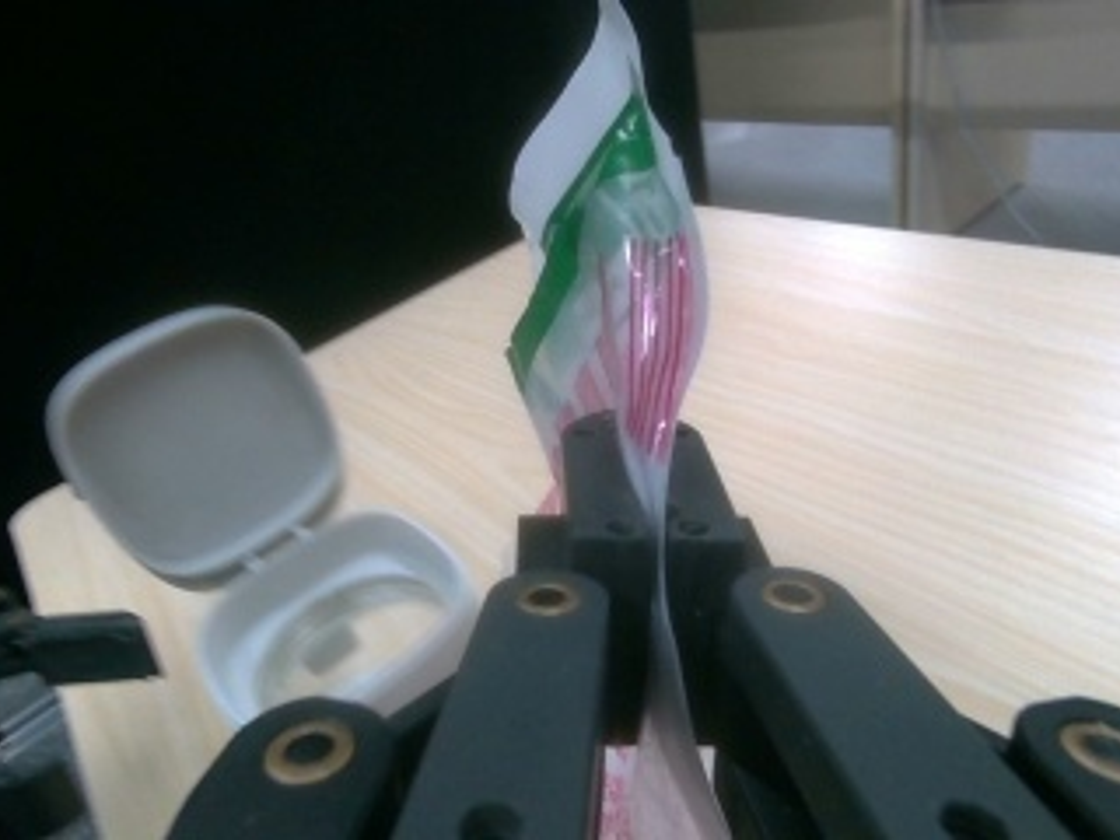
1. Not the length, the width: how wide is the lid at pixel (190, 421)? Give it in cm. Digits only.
7.2
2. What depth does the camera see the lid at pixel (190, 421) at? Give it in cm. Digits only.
22.9
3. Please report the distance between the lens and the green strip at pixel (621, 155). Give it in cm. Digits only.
11.8
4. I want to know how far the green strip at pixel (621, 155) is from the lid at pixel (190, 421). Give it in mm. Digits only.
168
